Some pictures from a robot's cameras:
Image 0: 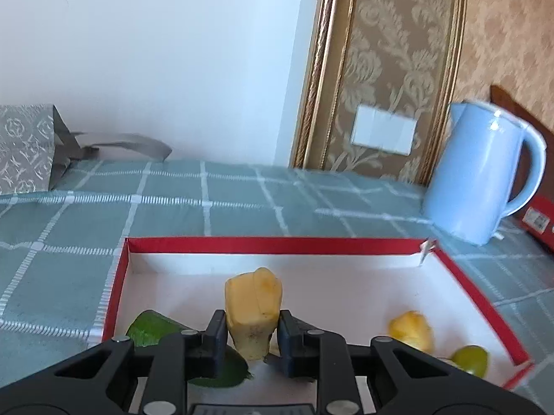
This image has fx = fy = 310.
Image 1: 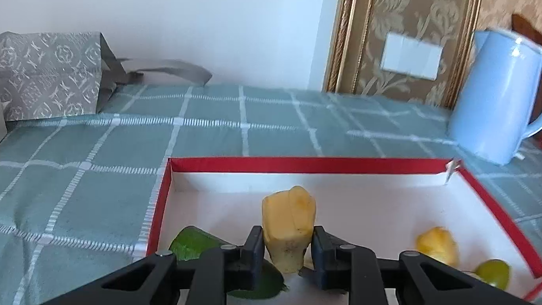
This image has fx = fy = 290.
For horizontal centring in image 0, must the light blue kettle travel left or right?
left

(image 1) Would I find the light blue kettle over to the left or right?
right

